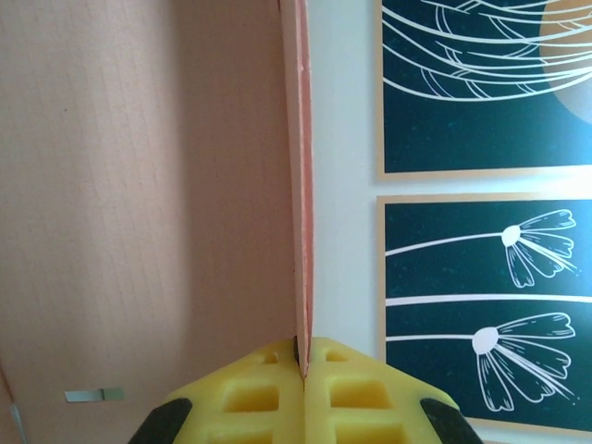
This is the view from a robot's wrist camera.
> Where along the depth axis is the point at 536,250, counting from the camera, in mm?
478
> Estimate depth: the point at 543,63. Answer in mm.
460
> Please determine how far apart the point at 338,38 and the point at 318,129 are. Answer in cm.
13.1
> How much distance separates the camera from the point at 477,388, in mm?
510
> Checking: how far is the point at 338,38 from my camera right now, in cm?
51.7
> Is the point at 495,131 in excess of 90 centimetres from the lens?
No.
